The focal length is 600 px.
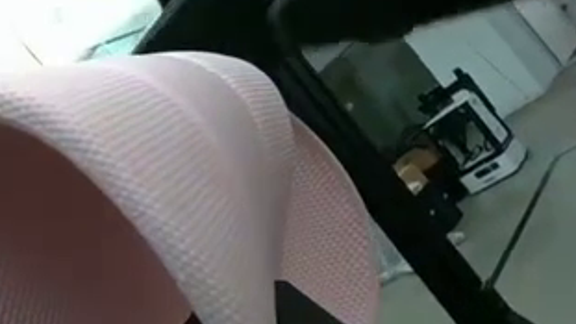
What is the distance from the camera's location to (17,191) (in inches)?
4.06

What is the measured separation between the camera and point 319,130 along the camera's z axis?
0.58 m

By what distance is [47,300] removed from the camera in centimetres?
11.4

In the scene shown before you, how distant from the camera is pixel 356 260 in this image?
163 mm

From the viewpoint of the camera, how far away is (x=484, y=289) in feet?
1.90

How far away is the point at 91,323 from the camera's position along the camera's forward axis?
0.393 feet

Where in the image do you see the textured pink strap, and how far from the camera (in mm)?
(63,236), 112 mm

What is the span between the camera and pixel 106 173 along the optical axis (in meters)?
0.07

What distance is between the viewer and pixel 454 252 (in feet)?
1.92
